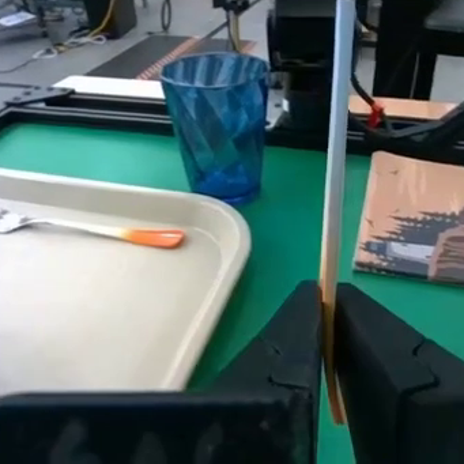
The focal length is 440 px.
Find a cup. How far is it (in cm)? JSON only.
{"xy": [212, 146], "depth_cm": 36.0}
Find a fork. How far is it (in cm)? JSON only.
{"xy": [2, 221], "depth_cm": 37.2}
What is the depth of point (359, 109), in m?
0.582
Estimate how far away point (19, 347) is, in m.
0.270
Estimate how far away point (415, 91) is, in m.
0.850
